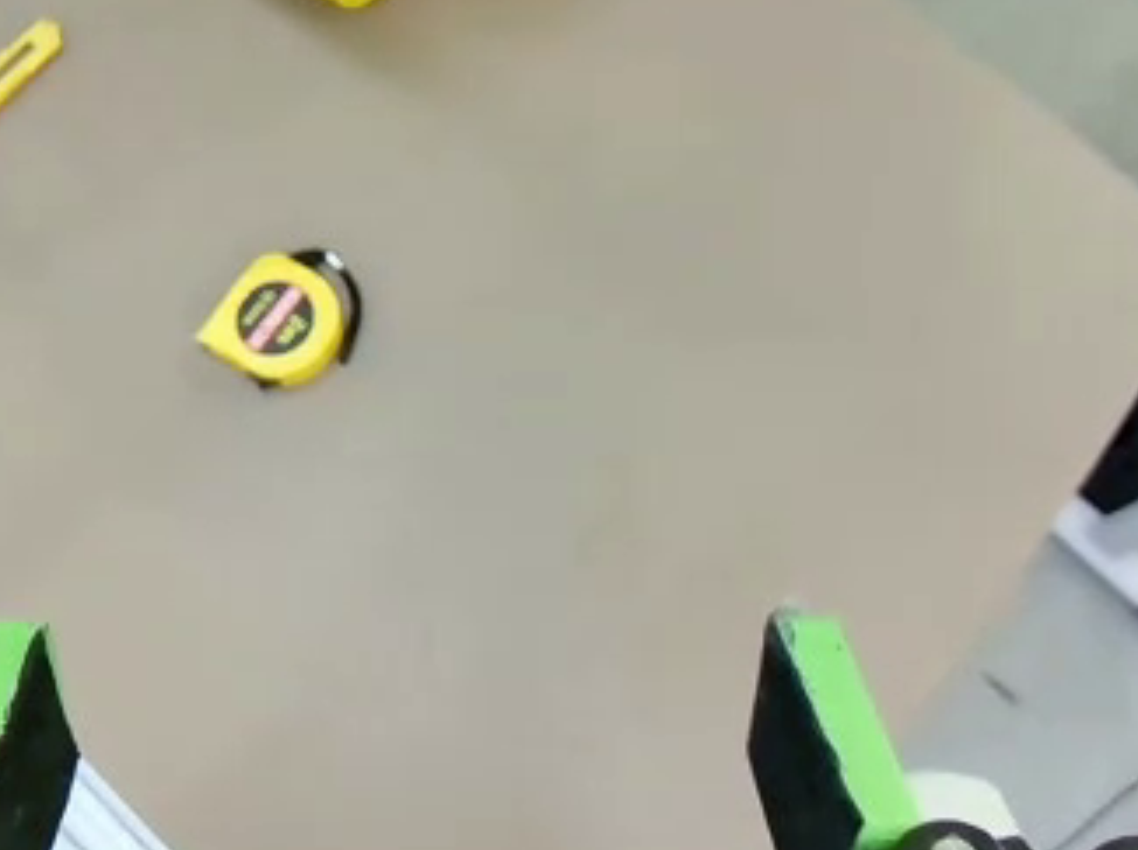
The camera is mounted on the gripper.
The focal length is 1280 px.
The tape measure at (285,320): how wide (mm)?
67 mm.
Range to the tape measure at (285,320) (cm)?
61.1 cm.
